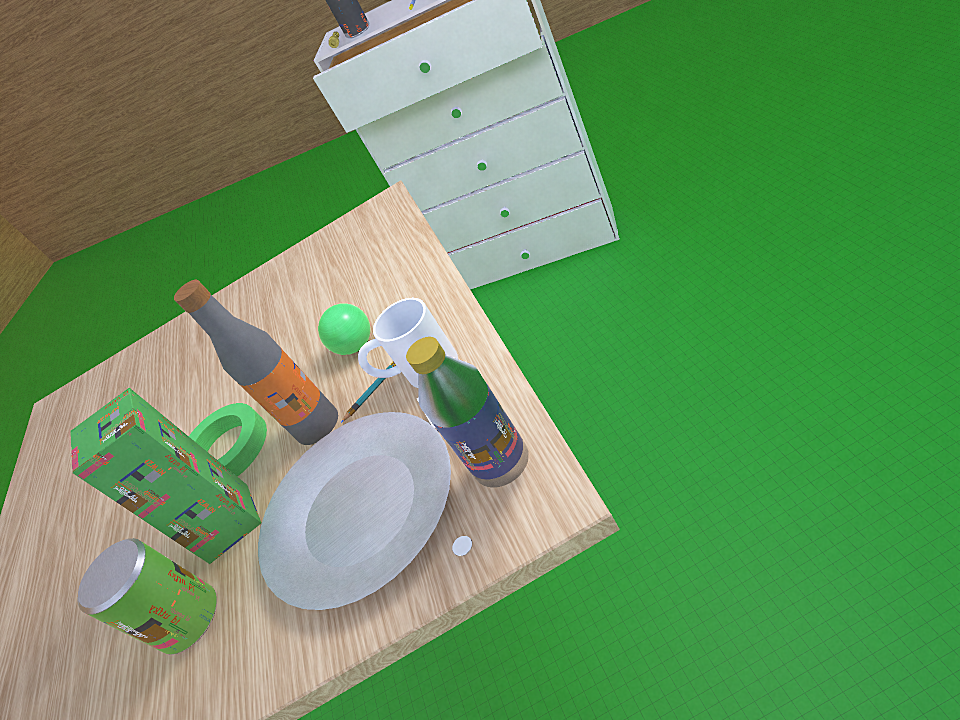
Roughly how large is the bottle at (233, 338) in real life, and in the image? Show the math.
Physical span ≈ 23.3 cm
Edges: (181, 287), (328, 433)
Span in the image = √((328 - 181)² + (433 - 287)²) = 207 px
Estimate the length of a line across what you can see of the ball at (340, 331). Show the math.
Physical span ≈ 6.3 cm
Edges: (326, 347), (361, 311)
Span in the image = √((361 - 326)² + (347 - 311)²) = 50 px
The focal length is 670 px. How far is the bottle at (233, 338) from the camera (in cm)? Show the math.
Distance from the camera = focal length × physical span / span in the image = 670 × 23.3 / 207 = 75.4 cm
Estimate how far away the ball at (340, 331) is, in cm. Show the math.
Distance from the camera = focal length × physical span / span in the image = 670 × 6.3 / 50 = 84.4 cm
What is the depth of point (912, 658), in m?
1.024
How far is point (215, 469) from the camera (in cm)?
73.1
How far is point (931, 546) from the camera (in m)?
1.113
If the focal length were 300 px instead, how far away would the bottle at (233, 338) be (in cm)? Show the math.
Distance from the camera = focal length × physical span / span in the image = 300 × 23.3 / 207 = 33.8 cm
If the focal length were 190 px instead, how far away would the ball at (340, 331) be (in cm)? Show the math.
Distance from the camera = focal length × physical span / span in the image = 190 × 6.3 / 50 = 23.9 cm
